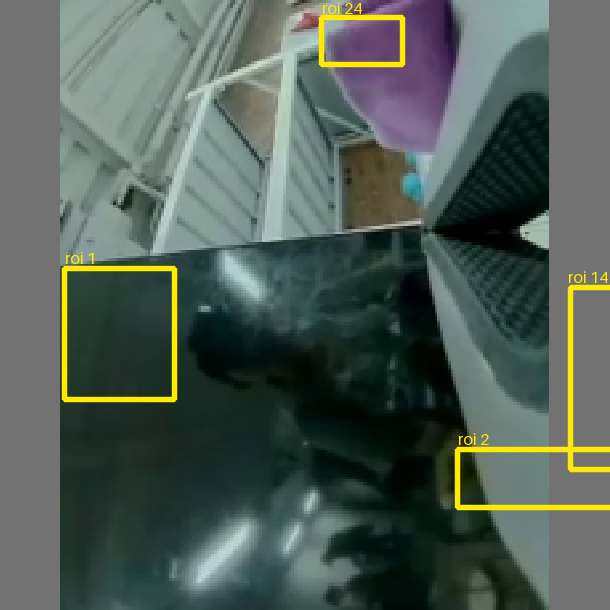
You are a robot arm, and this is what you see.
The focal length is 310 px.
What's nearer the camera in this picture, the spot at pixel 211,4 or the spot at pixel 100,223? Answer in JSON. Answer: {"result": "spot at pixel 100,223"}
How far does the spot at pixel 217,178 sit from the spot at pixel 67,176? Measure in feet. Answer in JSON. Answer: {"result_ft": 3.6}
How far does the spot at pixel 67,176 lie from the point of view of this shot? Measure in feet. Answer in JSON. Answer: {"result_ft": 4.5}
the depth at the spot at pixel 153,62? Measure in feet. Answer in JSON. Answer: {"result_ft": 5.8}
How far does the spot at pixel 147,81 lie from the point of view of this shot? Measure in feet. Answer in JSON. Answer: {"result_ft": 5.8}
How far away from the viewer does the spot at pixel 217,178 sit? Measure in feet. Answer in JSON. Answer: {"result_ft": 3.5}
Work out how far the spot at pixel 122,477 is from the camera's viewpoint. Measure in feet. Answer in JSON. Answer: {"result_ft": 1.1}
